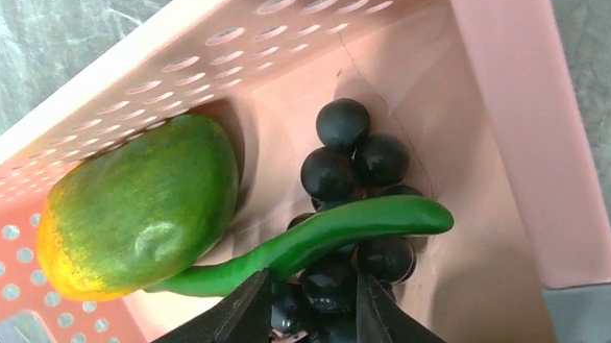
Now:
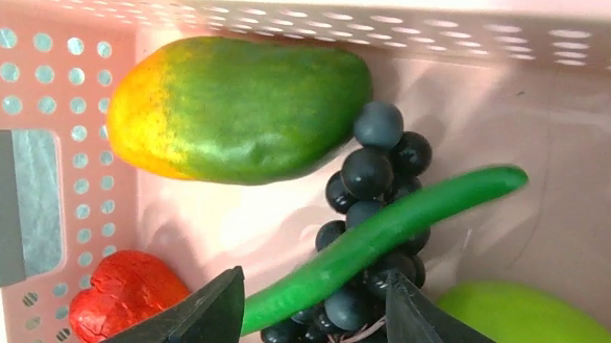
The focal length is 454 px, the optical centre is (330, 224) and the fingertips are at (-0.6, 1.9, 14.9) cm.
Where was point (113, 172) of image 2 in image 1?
[102, 315]
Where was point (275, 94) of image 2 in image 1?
[128, 194]
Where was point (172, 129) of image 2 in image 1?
[77, 265]
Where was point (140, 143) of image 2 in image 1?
[68, 286]
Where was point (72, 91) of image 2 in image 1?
[27, 268]
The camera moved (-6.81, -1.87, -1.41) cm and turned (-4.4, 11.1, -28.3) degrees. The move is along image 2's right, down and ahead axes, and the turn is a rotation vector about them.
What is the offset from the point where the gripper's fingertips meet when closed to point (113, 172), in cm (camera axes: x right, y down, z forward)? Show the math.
Same point in image 1: (102, 315)
Lens distortion: small
Without the rotation = (102, 315) rotated by (4.4, -11.1, 28.3) degrees = (-28, 133)
Disparity in x = -28 - 113 = -141 px
Pixels from centre = -28 - 330 = -358 px
Depth = (focal length × move right - pixels from centre × move ahead) / disparity = (454 × (-6.81) - (-358) × (-1.41)) / (-141) = (-3091.74 - 504.78) / (-141) = -3596.52 / (-141) = 25.5 cm
Right of the camera = (x - centre x) × depth / focal length = (113 - 330) × 25.5 / 454 = -12.2 cm
Down from the camera = (y - centre y) × depth / focal length = (172 - 224) × 25.5 / 454 = -2.9 cm
From the fingertips = (right, down, depth) - fingertips = (-12.2, -2.9, 25.5) - (-0.6, 1.9, 14.9) = (-11.6, -4.8, 10.6) cm
Is that point where the fingertips would close? no
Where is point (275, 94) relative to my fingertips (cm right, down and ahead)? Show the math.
Same point in image 1: (128, 194)
Lens distortion: small
Without the rotation = (128, 194) rotated by (4.4, -11.1, 28.3) degrees = (65, 27)
Disparity in x = 65 - 275 = -210 px
Pixels from centre = 65 - 330 = -265 px
Depth = (focal length × move right - pixels from centre × move ahead) / disparity = (454 × (-6.81) - (-265) × (-1.41)) / (-210) = (-3091.74 - 373.65) / (-210) = -3465.39 / (-210) = 16.5 cm
Right of the camera = (x - centre x) × depth / focal length = (275 - 330) × 16.5 / 454 = -2.0 cm
Down from the camera = (y - centre y) × depth / focal length = (94 - 224) × 16.5 / 454 = -4.7 cm
From the fingertips = (right, down, depth) - fingertips = (-2.0, -4.7, 16.5) - (-0.6, 1.9, 14.9) = (-1.4, -6.6, 1.6) cm
Is that point where the fingertips would close? no
